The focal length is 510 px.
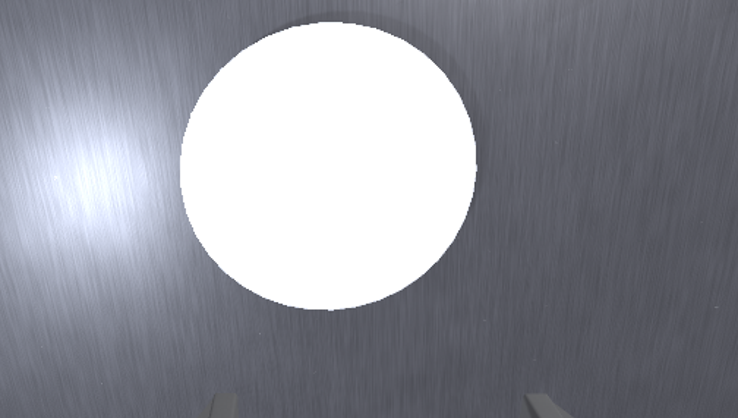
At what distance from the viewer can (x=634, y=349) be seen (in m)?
0.537

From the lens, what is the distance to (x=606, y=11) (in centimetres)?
42.8

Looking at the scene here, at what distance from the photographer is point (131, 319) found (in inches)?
17.67

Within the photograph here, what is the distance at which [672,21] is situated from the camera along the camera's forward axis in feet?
1.439

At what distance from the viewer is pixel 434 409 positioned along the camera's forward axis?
1.736 ft

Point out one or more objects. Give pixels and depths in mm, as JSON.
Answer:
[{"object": "plate", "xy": [328, 166], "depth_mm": 428}]

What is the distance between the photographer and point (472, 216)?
1.531 feet

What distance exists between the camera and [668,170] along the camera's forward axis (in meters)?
0.480

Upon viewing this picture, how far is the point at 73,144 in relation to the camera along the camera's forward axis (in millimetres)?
391

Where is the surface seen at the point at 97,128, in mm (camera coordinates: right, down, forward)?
(-225, -67, 390)
